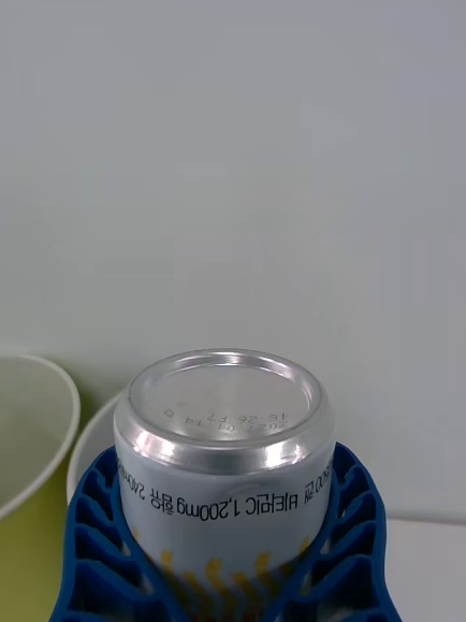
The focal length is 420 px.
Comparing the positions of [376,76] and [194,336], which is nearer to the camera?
[376,76]

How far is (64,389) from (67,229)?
16.4 centimetres

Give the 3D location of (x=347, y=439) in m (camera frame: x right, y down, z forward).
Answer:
(0.124, 0.140, 0.464)

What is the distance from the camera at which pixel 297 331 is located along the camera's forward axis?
0.386 metres

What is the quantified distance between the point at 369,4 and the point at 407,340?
0.847ft

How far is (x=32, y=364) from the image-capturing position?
0.437 m

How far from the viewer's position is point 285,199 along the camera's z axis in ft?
1.083

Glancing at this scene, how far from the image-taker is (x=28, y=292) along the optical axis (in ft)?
1.290

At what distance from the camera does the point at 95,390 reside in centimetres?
45.9

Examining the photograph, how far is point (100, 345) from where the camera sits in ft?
1.381

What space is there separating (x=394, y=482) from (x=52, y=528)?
372 millimetres

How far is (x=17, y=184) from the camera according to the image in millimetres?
343

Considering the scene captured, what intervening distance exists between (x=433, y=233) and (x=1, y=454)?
479 millimetres

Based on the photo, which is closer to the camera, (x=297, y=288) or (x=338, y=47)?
(x=338, y=47)

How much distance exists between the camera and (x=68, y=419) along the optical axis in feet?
1.346

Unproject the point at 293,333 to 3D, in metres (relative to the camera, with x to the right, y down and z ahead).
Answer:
(0.055, 0.020, 0.387)

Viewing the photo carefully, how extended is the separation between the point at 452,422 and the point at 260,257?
26.9cm

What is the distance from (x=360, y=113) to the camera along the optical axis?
297 millimetres

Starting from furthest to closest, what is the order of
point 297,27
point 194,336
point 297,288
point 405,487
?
1. point 405,487
2. point 194,336
3. point 297,288
4. point 297,27

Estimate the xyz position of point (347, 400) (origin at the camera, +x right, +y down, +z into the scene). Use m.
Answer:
(0.115, 0.090, 0.430)

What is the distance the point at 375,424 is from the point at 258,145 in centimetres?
30.5

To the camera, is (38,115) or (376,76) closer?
(376,76)

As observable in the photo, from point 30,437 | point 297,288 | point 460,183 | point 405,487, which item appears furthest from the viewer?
point 405,487
